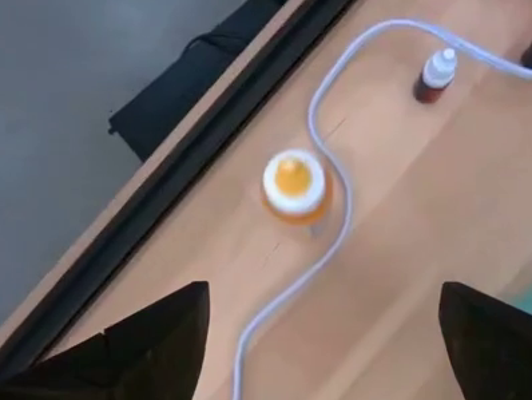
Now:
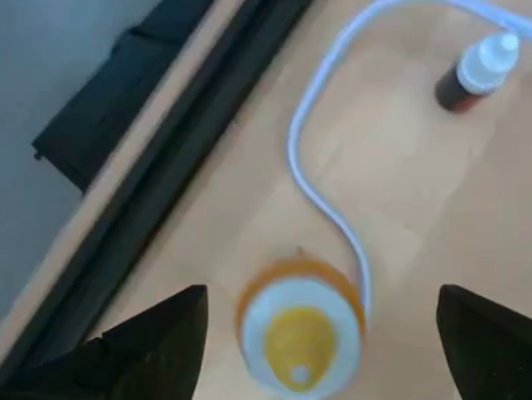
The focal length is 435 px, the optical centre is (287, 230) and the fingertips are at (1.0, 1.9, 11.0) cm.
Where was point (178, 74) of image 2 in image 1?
[236, 63]
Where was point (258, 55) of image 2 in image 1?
[293, 55]
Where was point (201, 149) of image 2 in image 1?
[249, 109]
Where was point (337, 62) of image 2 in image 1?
[347, 62]
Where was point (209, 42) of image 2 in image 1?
[260, 44]
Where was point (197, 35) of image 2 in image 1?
[252, 40]
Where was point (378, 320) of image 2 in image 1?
[352, 239]
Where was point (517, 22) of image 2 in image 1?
[467, 45]
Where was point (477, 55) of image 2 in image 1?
[432, 61]
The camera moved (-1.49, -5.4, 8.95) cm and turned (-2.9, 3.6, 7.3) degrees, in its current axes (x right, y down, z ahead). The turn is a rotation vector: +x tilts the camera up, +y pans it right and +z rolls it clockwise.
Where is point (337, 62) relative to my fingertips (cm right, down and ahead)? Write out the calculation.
Same point in image 1: (347, 62)
Lens distortion: small
With the camera's turn undone = (347, 62) rotated by (2.9, -3.6, -7.3) degrees = (297, 32)
Disparity in x = 297 - 337 = -40 px
Pixels from centre = 297 - 287 = 10 px
Depth = (focal length · move right - pixels from centre · move ahead) / disparity = (435 · (-1.49) - 10 · 8.95) / (-40) = (-648.15 - 89.5) / (-40) = -737.65 / (-40) = 18.4 cm
Right of the camera = (x - centre x) · depth / focal length = (337 - 287) · 18.4 / 435 = 2.1 cm
Down from the camera = (y - centre y) · depth / focal length = (62 - 230) · 18.4 / 435 = -7.1 cm
Offset = (right, down, depth) - fingertips = (2.1, -7.1, 18.4) - (1.0, 1.9, 11.0) = (1.1, -9.0, 7.4) cm
Between the fingers? no
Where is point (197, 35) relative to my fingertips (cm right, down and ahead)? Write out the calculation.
Same point in image 1: (252, 40)
Lens distortion: small, but the parallax is too slight for a reliable depth
Depth ≈ 18.1 cm
Right of the camera = (x - centre x) · depth / focal length = (197 - 287) · 18.1 / 435 = -3.7 cm
Down from the camera = (y - centre y) · depth / focal length = (35 - 230) · 18.1 / 435 = -8.1 cm
Offset = (right, down, depth) - fingertips = (-3.7, -8.1, 18.1) - (1.0, 1.9, 11.0) = (-4.7, -10.0, 7.1) cm
Between the fingers? no
